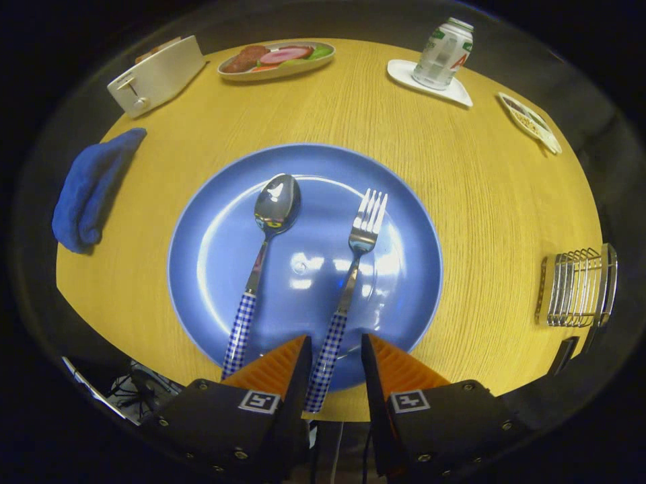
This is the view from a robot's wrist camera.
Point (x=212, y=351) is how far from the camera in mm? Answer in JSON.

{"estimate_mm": 123}

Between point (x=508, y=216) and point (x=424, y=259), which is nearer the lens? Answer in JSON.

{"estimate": "point (x=424, y=259)"}

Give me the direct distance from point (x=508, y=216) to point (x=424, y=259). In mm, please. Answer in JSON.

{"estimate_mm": 131}

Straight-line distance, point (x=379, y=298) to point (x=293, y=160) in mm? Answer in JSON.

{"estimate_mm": 137}

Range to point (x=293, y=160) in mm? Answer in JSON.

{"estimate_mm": 163}

